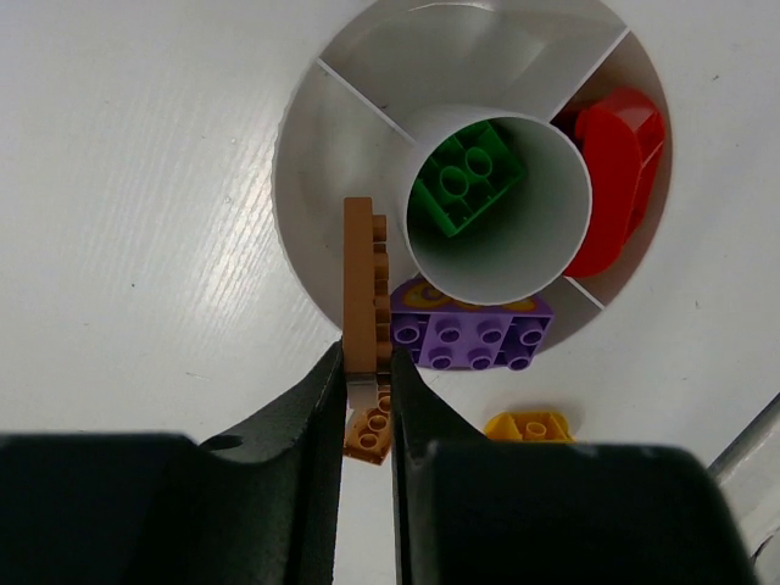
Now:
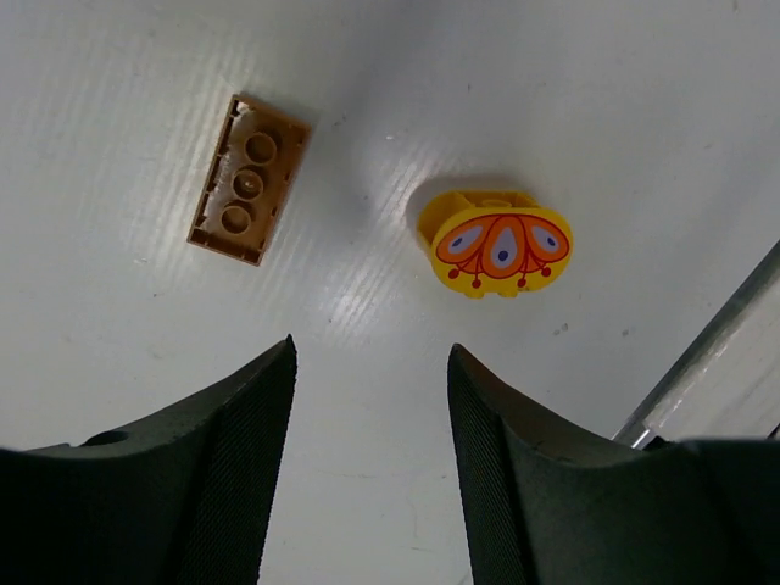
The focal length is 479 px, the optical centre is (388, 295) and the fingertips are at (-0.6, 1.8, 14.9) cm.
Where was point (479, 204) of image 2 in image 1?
[523, 428]
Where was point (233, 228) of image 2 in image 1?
[367, 444]
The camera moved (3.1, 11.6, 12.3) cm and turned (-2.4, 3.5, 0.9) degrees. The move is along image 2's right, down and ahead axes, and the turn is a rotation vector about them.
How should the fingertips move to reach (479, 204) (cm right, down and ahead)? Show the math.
In image 1: (523, 428)
Lens distortion: small
With the camera's turn undone = (523, 428) rotated by (2.4, -3.5, -0.9) degrees = (493, 403)
Parallax in y = 403 − 204 = 199 px
Pixels from centre = 403 − 295 = 108 px
Depth = (focal length × move down − pixels from centre × move ahead) / parallax = (479 × 11.6 − 108 × 12.3) / 199 = (5556.4 − 1328.4) / 199 = 4228 / 199 = 21.2 cm
Right of the camera = (x − centre x) × depth / focal length = (479 − 388) × 21.2 / 479 = 4.0 cm
Down from the camera = (y − centre y) × depth / focal length = (204 − 295) × 21.2 / 479 = -4.0 cm
Offset = (right, down, depth) − fingertips = (4.0, -4.0, 21.2) − (-0.6, 1.8, 14.9) = (4.6, -5.8, 6.3) cm
Would closing now pinch that exact spot? no
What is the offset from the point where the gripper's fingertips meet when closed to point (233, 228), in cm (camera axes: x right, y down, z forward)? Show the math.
In image 1: (367, 444)
Lens distortion: small
With the camera's turn undone = (367, 444) rotated by (2.4, -3.5, -0.9) degrees = (340, 423)
Parallax in y = 423 − 228 = 195 px
Pixels from centre = 423 − 295 = 128 px
Depth = (focal length × move down − pixels from centre × move ahead) / parallax = (479 × 11.6 − 128 × 12.3) / 195 = (5556.4 − 1574.4) / 195 = 3982 / 195 = 20.4 cm
Right of the camera = (x − centre x) × depth / focal length = (233 − 388) × 20.4 / 479 = -6.6 cm
Down from the camera = (y − centre y) × depth / focal length = (228 − 295) × 20.4 / 479 = -2.9 cm
Offset = (right, down, depth) − fingertips = (-6.6, -2.9, 20.4) − (-0.6, 1.8, 14.9) = (-6.0, -4.7, 5.5) cm
Would closing now pinch that exact spot? no
